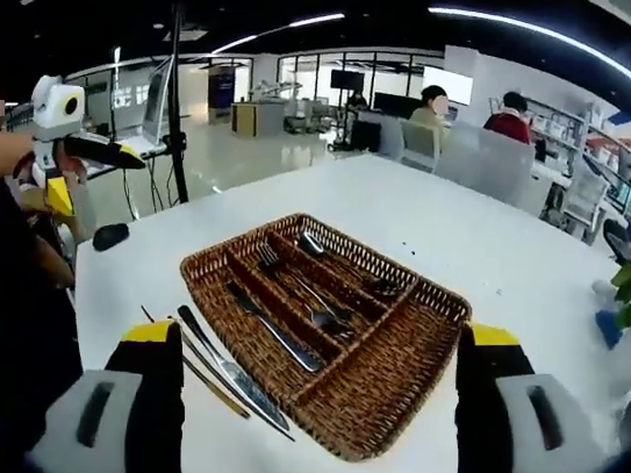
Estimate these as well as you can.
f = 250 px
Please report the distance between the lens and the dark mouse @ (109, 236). 40.0cm.
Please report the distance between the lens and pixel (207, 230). 49.3cm.
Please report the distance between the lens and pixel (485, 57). 330.1cm.
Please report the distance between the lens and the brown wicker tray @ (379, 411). 21.1cm.
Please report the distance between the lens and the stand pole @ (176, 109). 61.1cm.
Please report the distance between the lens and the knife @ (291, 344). 28.6cm.
